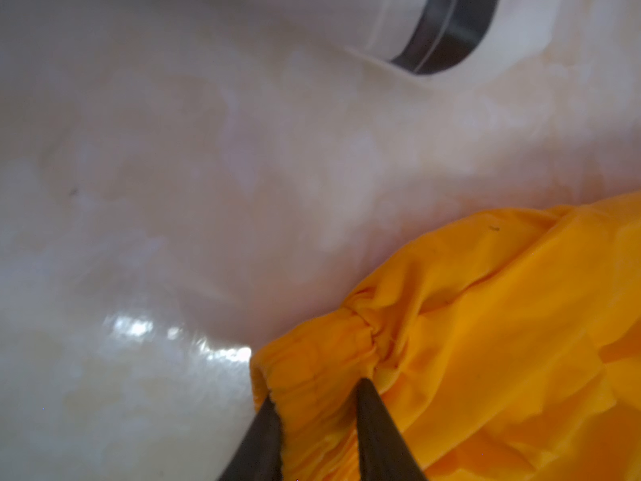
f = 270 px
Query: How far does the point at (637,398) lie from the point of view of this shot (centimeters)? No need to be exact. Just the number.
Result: 14
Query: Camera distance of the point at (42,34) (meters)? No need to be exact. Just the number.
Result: 0.07
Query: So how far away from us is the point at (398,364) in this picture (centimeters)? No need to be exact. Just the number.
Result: 9
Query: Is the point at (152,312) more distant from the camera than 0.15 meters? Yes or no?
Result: No.
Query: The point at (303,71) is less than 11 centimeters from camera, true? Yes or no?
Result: Yes.
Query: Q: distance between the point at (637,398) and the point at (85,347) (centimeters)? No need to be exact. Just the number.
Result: 26
